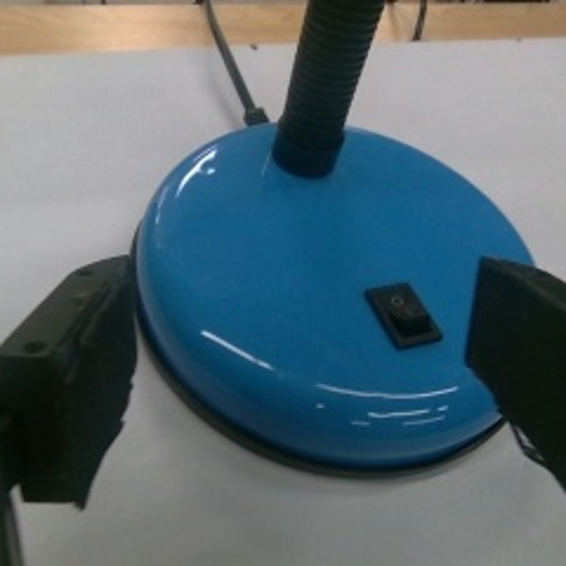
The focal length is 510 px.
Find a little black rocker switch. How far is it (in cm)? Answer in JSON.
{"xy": [402, 319], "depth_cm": 14.5}
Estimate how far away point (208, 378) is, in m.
0.142
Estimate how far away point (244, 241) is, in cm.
16.3
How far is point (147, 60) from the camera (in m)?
0.269
